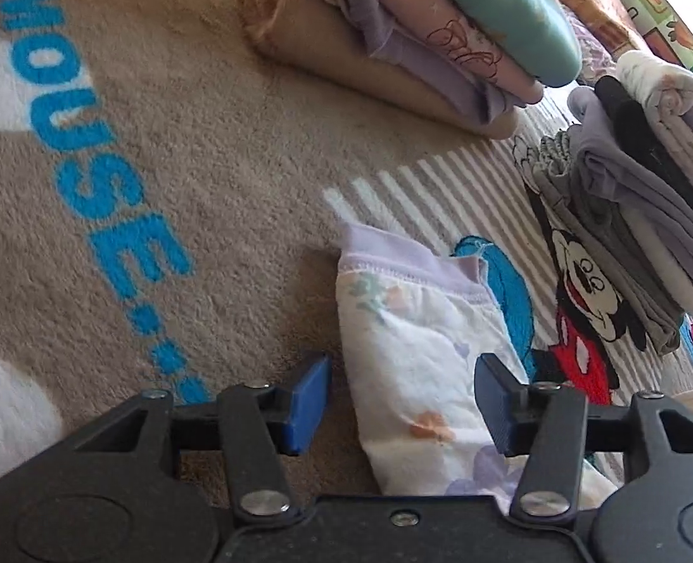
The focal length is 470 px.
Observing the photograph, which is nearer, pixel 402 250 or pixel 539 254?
pixel 402 250

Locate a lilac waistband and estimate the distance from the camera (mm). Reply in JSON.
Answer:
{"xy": [409, 258], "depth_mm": 191}

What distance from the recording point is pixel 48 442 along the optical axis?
3.89 inches

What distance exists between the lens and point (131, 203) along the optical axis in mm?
145

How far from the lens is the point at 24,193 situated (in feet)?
0.393

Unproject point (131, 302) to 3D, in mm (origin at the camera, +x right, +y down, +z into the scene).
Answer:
(-65, 7, 131)

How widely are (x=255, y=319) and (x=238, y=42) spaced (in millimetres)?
151

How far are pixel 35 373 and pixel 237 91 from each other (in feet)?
0.495

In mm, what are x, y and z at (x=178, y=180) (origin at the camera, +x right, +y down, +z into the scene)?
(-61, -35, 161)

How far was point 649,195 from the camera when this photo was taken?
0.365 metres

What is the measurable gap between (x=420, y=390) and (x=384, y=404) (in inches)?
0.54

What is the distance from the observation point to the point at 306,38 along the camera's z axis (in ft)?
0.735

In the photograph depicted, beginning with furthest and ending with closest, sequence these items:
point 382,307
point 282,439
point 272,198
point 272,198 → point 382,307 → point 282,439

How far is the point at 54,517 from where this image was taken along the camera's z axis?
5.2 centimetres

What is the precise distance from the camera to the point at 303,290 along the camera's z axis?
6.94 inches

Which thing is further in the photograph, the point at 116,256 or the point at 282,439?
the point at 116,256

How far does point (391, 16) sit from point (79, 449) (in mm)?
247

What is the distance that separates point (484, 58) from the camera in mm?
272
